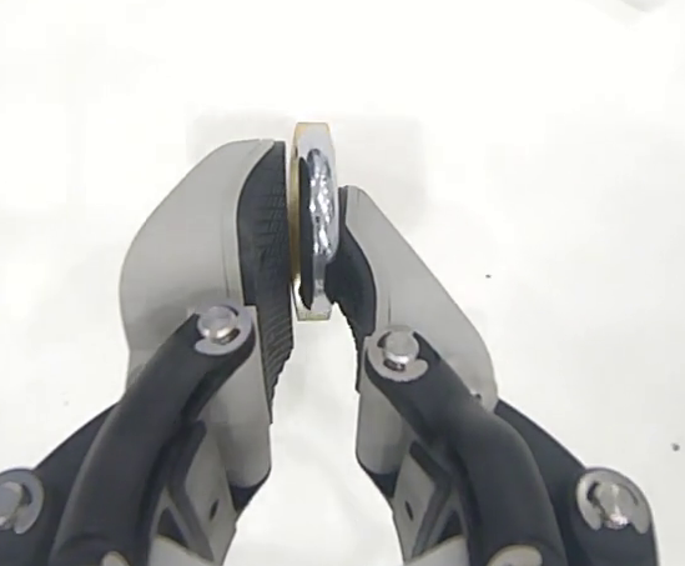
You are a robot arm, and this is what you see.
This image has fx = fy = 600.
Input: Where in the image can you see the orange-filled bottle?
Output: I can't spot any orange-filled bottle.
Input: Do you have the lock in sight? Answer yes or no.
Output: yes
Input: Could you check if pixel [18, 45] is closer to the camera than 100 millimeters? Answer yes or no.
Output: no
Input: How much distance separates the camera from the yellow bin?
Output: I don't see a yellow bin.
